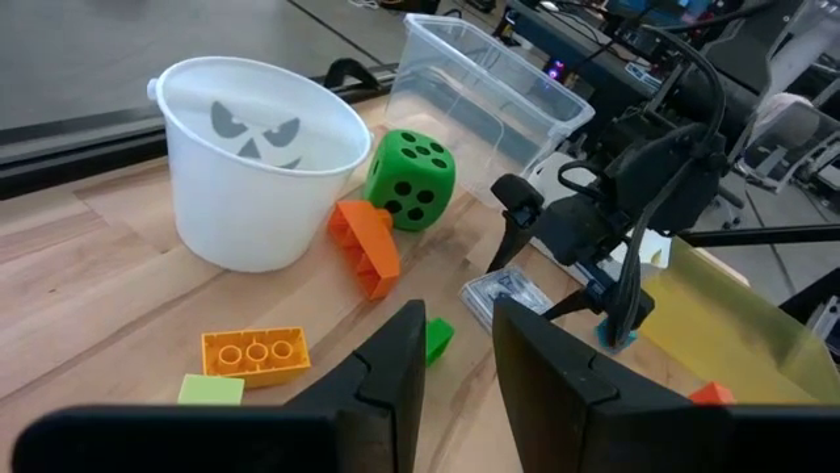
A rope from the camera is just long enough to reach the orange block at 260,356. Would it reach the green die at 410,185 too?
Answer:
No.
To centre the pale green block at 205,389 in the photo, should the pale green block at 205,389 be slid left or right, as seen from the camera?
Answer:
Right.
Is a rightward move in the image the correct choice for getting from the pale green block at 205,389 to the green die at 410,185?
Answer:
Yes.
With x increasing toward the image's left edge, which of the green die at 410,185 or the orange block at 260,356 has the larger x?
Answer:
The orange block.
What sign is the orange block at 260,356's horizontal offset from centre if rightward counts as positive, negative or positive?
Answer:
Negative.
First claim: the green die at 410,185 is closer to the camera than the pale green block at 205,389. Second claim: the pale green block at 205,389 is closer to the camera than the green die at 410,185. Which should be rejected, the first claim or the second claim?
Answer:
The first claim.
